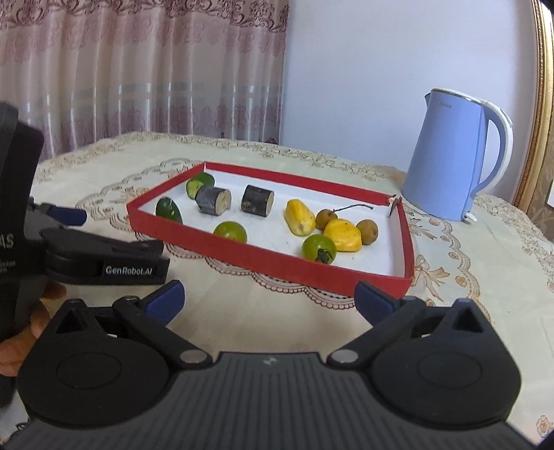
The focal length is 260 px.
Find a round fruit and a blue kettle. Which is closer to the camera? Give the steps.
Round fruit: pixel (318, 249), depth ≈ 23.9 cm
Blue kettle: pixel (441, 185), depth ≈ 38.1 cm
Depths: 23.9 < 38.1
Answer: round fruit
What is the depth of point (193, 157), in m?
0.553
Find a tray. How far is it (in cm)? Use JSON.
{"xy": [383, 263], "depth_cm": 26.5}
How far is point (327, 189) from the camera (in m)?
0.375
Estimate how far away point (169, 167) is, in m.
0.489
